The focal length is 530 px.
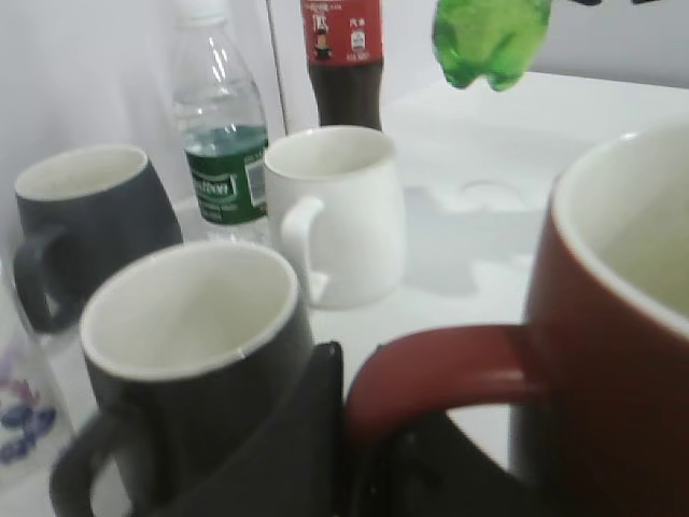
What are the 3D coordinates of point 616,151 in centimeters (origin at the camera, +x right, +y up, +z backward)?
(4.7, 1.5, -9.3)

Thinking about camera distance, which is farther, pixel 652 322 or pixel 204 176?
pixel 204 176

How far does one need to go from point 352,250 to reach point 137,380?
15.9 centimetres

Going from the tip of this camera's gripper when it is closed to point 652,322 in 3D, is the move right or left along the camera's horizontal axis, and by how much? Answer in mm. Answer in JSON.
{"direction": "right", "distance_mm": 31}

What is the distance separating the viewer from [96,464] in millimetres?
166

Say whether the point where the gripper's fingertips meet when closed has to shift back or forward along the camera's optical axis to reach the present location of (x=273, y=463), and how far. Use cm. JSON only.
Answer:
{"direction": "back", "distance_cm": 4.8}

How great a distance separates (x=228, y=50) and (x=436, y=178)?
0.214 m

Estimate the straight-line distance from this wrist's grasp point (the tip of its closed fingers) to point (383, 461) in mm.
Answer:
37

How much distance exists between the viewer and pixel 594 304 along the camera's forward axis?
6.5 cm

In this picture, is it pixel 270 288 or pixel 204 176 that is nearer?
pixel 270 288

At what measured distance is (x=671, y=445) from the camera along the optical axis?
60 mm

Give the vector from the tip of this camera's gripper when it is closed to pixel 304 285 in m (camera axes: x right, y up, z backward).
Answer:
(-0.024, 0.008, -0.161)

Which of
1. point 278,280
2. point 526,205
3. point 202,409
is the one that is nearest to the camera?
point 202,409

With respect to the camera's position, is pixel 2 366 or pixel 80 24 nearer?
pixel 2 366

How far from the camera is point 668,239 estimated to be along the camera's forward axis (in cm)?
10.5

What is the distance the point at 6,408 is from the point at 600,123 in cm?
55.3

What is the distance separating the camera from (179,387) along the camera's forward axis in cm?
16.8

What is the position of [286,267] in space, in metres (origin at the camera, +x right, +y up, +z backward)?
(-0.023, -0.011, -0.213)

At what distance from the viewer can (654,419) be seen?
0.061 m

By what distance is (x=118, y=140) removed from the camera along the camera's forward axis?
418mm

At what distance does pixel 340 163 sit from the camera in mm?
354

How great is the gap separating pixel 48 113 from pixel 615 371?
0.406 metres

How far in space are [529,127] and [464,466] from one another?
1.762 ft

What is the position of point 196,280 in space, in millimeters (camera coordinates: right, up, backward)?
(-65, -18, -234)

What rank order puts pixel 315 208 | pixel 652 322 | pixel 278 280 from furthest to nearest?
pixel 315 208 > pixel 278 280 > pixel 652 322

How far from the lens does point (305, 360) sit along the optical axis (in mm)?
204

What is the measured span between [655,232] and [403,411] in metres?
0.065
